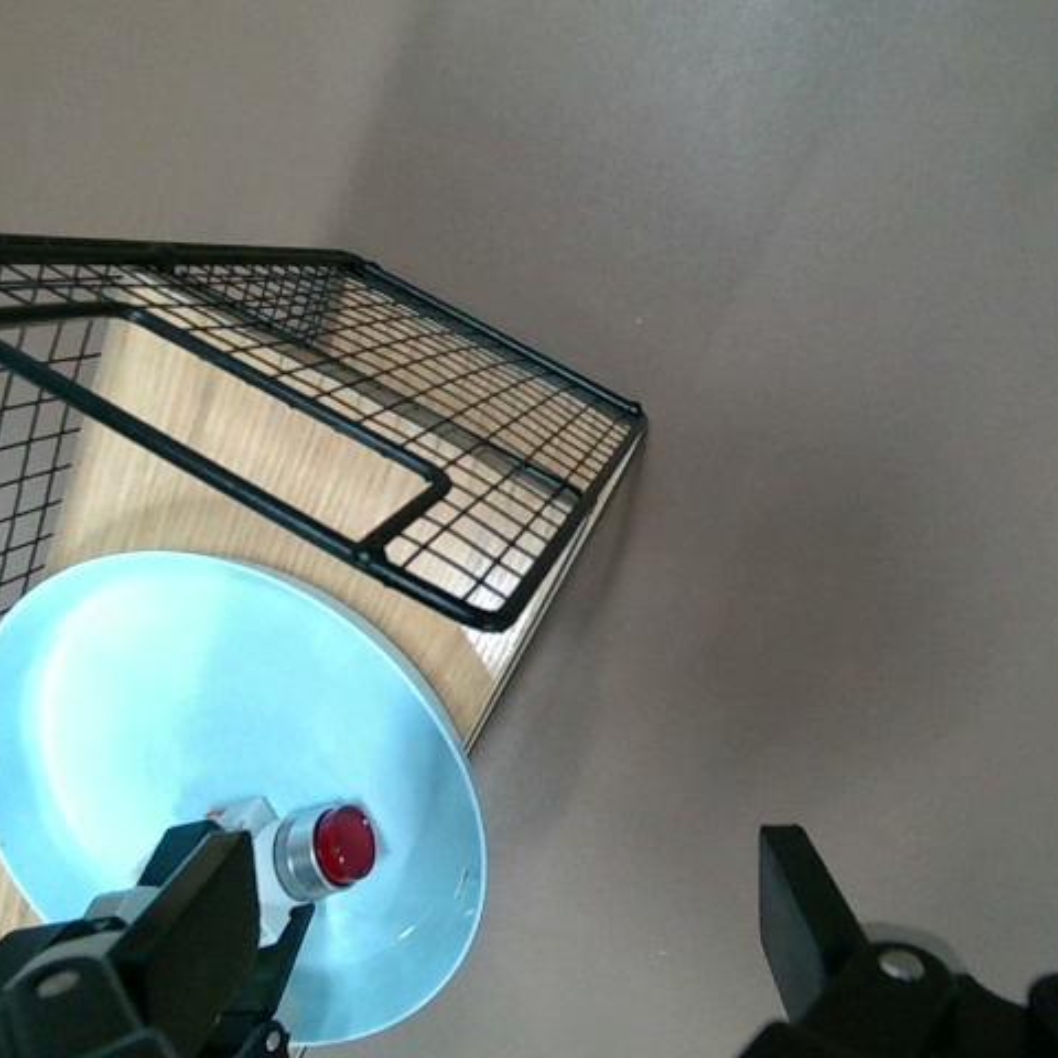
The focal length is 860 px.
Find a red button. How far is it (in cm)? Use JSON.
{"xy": [347, 849], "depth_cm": 27.2}
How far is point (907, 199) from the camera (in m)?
0.34
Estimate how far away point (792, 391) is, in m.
0.37
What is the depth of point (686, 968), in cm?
48.0
